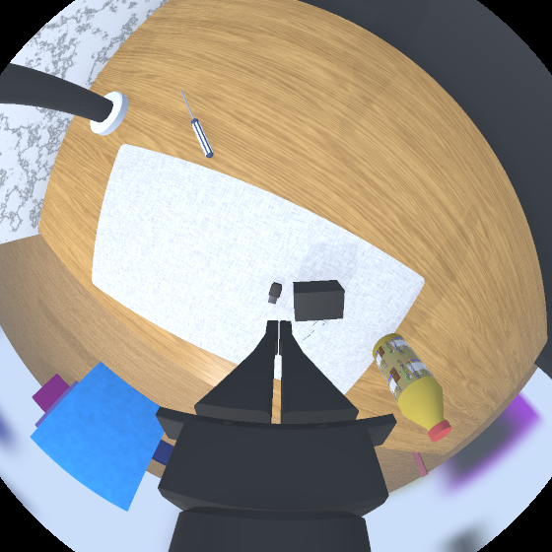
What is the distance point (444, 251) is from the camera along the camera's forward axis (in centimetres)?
28.8

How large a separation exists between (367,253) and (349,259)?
0.096ft

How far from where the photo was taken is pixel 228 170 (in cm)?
27.1

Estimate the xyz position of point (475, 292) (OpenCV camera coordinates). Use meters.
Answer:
(0.418, 0.034, 0.305)

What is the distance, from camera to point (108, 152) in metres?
0.258

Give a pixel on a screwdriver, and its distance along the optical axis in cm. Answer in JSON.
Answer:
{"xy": [199, 133], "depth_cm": 24.4}

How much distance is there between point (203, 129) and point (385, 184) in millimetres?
284

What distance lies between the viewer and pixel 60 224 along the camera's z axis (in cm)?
29.9

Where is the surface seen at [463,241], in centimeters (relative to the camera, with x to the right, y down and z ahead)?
(34.5, -6.4, 27.9)

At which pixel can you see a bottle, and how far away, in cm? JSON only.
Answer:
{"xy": [412, 384], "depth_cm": 21.7}

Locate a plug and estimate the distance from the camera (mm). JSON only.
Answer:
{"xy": [274, 293], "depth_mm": 309}

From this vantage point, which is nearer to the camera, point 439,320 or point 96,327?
point 439,320

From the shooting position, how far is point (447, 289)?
12.07 inches

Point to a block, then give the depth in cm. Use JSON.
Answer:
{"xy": [318, 300], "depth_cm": 26.9}

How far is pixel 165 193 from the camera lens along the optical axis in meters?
0.280

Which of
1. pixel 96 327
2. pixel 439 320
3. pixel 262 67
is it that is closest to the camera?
pixel 262 67

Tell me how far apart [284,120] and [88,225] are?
40.9 cm

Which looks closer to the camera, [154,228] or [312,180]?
[312,180]

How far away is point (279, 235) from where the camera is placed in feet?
0.961

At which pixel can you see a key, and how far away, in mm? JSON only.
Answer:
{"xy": [316, 328], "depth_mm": 329}

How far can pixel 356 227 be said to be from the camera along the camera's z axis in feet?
0.942

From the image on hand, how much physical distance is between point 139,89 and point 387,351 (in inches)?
25.20
